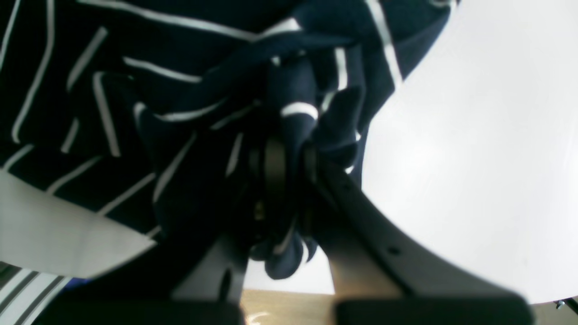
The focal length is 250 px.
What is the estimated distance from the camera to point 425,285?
1.89 inches

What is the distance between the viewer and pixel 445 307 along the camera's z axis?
0.036 metres

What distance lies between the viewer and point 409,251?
5.8 centimetres

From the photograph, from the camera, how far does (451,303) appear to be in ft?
0.122

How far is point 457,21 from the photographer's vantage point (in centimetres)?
15.6

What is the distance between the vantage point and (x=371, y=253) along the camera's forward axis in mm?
57

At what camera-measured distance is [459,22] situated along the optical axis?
0.512ft
